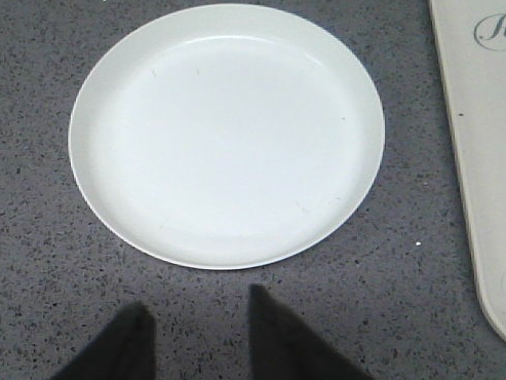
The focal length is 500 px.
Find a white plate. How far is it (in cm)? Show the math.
Position in the image: (227, 126)
Opposite edges: (69, 136), (383, 136)
Size in the image = 383 − 69 = 314 px
Actual size ≈ 18.4 cm
Depth = focal length × actual size ÷ size in the image = 500 × 18.4 ÷ 314 = 29.3 cm
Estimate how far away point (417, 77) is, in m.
0.327
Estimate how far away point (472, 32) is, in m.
0.336
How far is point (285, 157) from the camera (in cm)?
30.7
